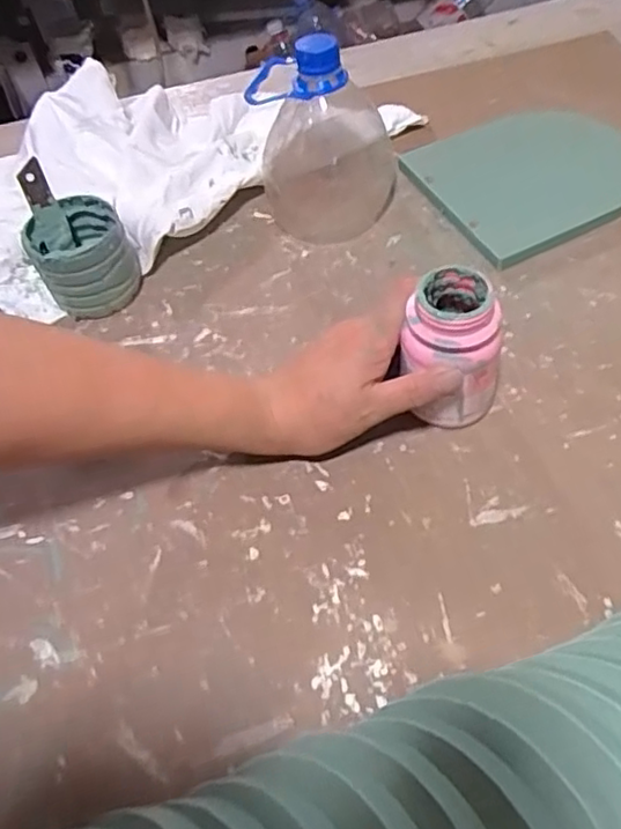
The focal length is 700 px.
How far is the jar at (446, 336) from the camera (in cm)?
40.4
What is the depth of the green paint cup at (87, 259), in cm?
49.7
